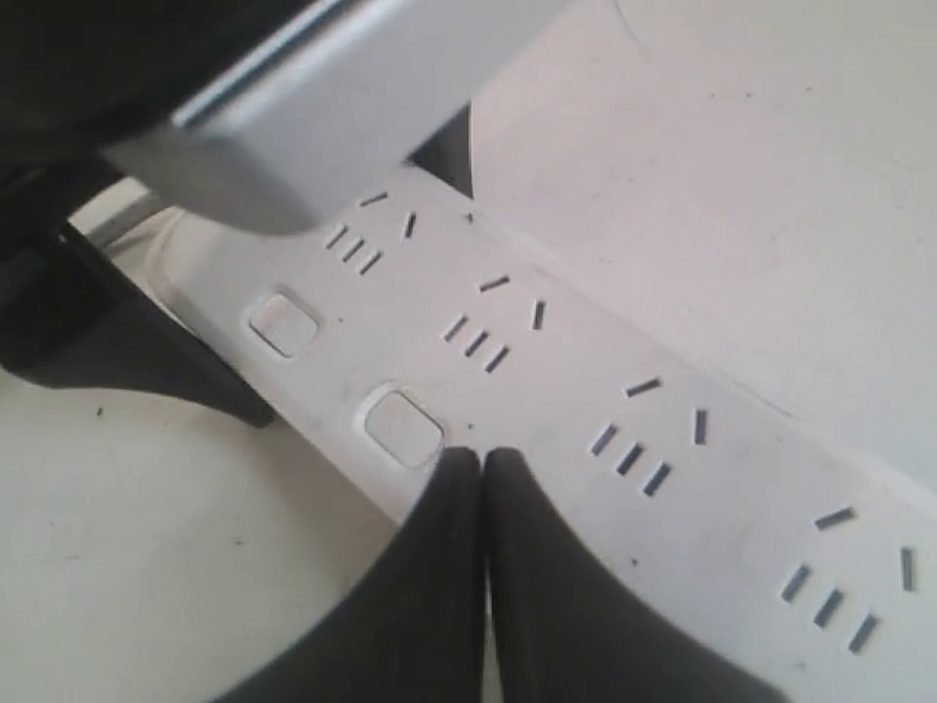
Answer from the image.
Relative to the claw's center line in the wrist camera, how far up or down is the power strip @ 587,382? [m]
up: 0.014
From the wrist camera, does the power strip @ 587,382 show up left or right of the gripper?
right
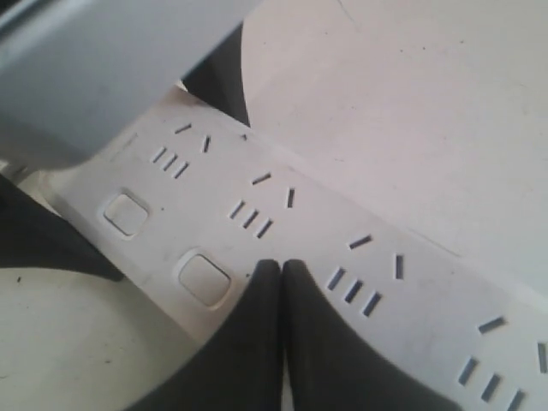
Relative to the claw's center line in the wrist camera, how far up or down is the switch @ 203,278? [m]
up: 0.004
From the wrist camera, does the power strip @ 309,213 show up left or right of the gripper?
right
